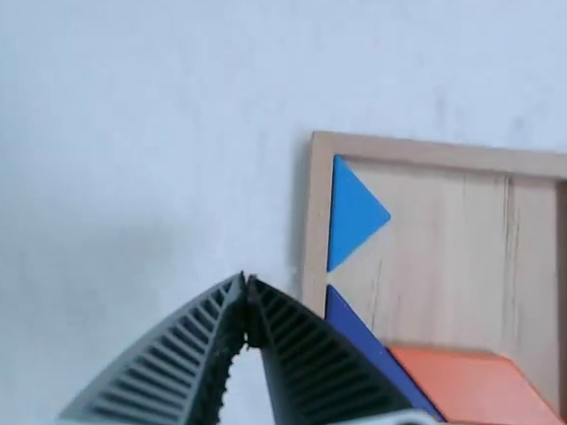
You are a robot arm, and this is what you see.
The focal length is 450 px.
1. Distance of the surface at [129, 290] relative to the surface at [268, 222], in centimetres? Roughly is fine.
Best guess: 6 cm.
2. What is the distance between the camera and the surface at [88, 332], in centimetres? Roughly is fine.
Close to 17 cm.
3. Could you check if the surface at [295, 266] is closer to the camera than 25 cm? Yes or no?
Yes
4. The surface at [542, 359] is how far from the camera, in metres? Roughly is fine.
Close to 0.18 m.
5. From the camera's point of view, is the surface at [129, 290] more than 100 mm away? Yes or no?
Yes
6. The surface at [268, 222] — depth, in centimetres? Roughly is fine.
Looks like 18 cm.
